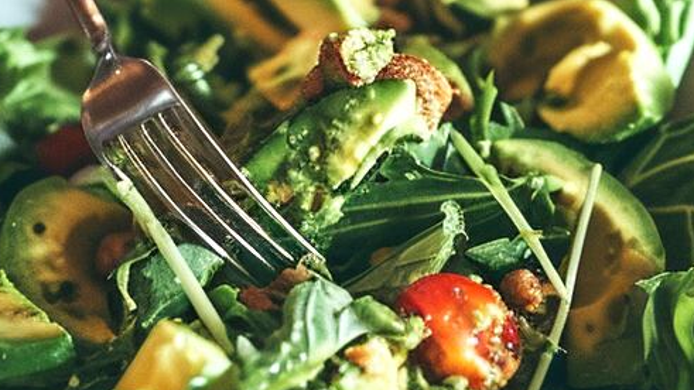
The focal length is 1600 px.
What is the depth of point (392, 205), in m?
0.40
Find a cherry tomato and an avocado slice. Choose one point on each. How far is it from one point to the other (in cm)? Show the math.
Cherry tomato: pixel (462, 329), depth ≈ 36.1 cm
Avocado slice: pixel (602, 260), depth ≈ 39.1 cm
Difference across the image ≈ 3.9 cm
Depth difference = 39.1 - 36.1 = 3.0 cm
Total distance = √(difference across the image² + depth difference²) = √(3.9² + 3.0²) = 4.9 cm
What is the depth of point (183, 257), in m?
0.37
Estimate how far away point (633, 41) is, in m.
0.42
